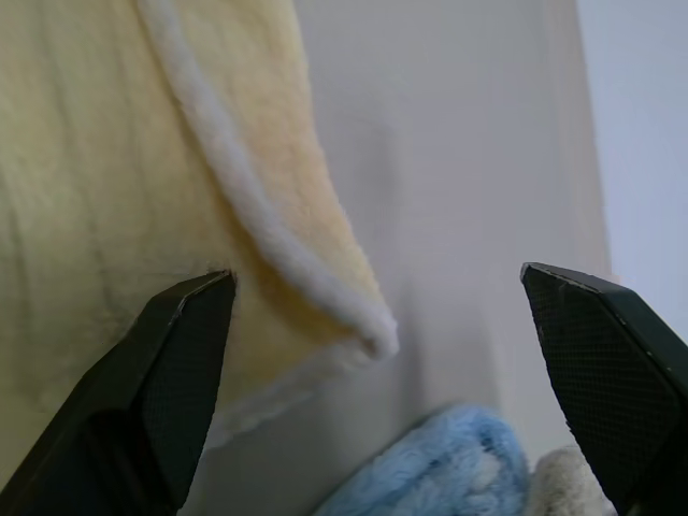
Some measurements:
greater camera distance (pixel [191, 235], the blue cloth near [429, 469]): the blue cloth near [429, 469]
pixel [199, 177] depth value: 9.3cm
camera depth of pixel [428, 353]: 17.2cm
lens-to-pixel [501, 446] distance: 14.2cm
